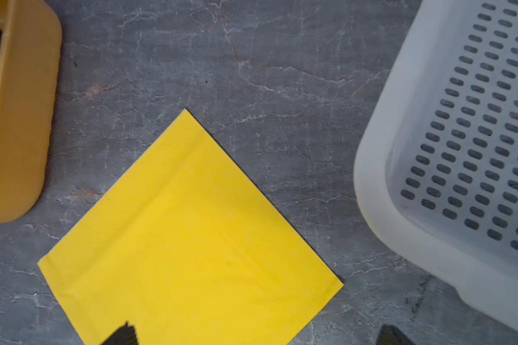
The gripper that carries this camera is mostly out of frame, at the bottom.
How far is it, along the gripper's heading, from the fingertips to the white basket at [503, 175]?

Around 125 millimeters.

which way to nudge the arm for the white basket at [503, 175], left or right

Right.

